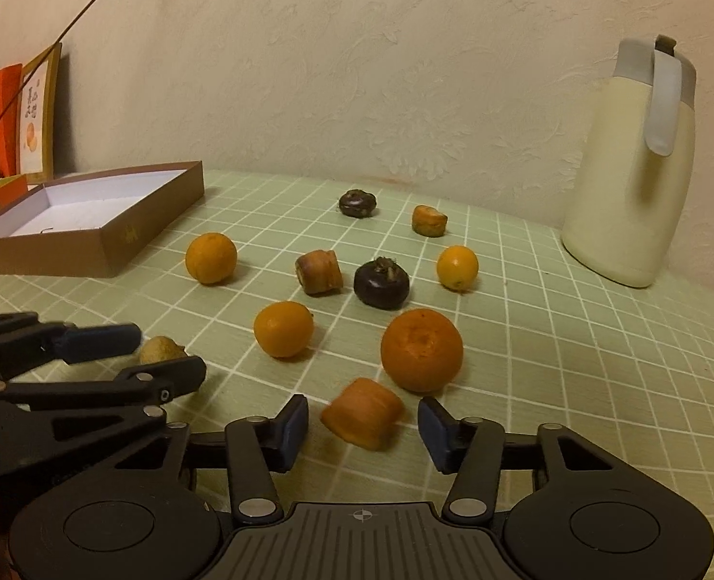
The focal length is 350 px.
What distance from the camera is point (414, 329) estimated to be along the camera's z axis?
176 mm

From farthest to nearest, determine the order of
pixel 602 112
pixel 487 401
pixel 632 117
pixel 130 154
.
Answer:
pixel 130 154 → pixel 602 112 → pixel 632 117 → pixel 487 401

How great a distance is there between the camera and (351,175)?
503 millimetres

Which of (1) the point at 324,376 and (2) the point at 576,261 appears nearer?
(1) the point at 324,376

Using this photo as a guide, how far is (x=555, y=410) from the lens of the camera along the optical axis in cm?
17.6

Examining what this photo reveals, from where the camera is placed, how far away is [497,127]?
407 mm

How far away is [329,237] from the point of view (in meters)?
0.34

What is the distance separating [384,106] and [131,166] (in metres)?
0.52

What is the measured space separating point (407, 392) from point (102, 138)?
0.80 metres

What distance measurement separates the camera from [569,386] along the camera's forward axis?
0.632 ft

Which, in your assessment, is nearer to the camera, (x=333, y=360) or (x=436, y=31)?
(x=333, y=360)

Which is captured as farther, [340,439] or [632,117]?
[632,117]

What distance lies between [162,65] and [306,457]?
66.0 centimetres

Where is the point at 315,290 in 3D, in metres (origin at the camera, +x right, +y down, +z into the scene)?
(-0.028, 0.000, 0.248)

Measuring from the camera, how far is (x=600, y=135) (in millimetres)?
289

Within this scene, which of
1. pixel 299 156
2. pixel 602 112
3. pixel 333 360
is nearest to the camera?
pixel 333 360

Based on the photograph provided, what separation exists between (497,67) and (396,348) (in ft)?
1.30

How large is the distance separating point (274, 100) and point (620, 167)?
45.7 cm

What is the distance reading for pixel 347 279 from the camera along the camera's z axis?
27.6 centimetres

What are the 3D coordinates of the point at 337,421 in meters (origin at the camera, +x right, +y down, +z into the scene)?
(-0.009, 0.058, 0.152)

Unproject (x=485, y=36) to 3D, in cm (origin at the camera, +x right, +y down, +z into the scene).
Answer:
(15.7, -32.3, 34.8)

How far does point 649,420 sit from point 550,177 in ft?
1.15

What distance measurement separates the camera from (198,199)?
41.8 centimetres
